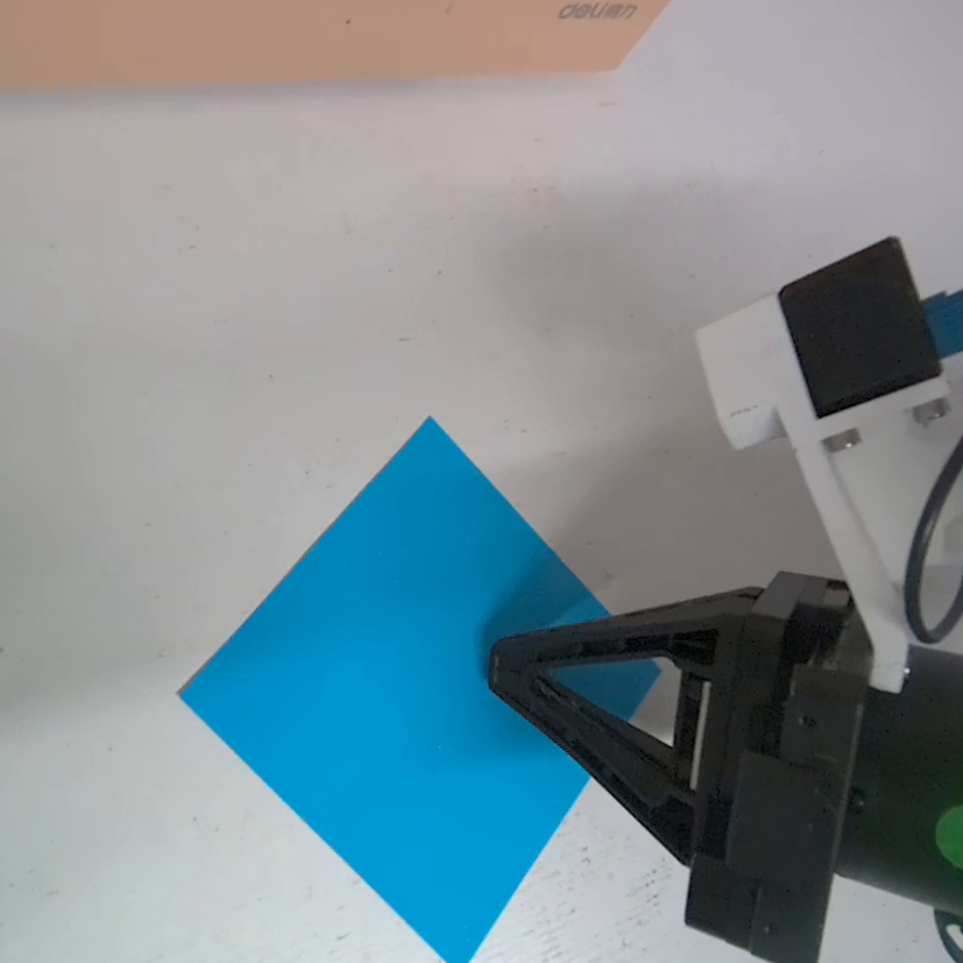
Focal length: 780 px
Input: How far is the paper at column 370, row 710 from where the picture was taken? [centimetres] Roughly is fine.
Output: Approximately 24 centimetres
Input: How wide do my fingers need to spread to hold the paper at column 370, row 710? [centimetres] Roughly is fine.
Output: Approximately 12 centimetres
